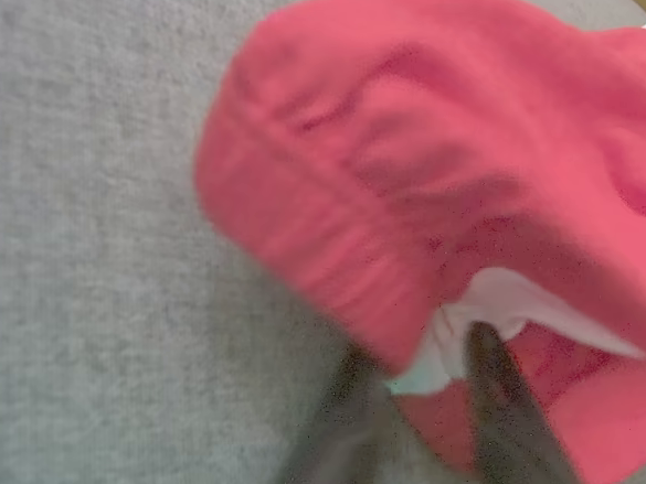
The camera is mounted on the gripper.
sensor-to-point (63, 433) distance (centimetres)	8.0
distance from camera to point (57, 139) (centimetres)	9.8
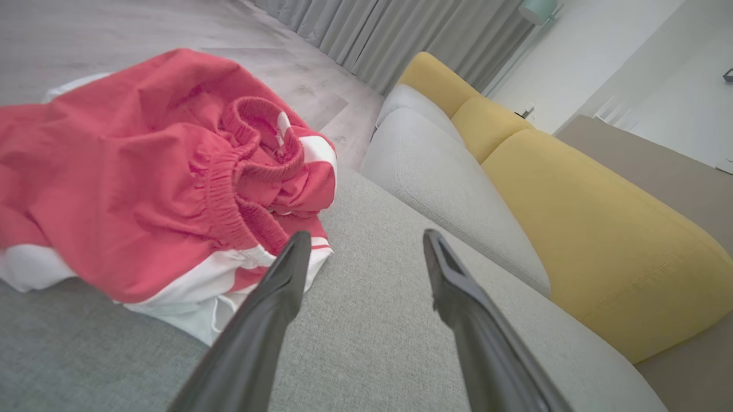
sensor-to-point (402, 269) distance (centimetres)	30.7
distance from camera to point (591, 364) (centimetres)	41.1
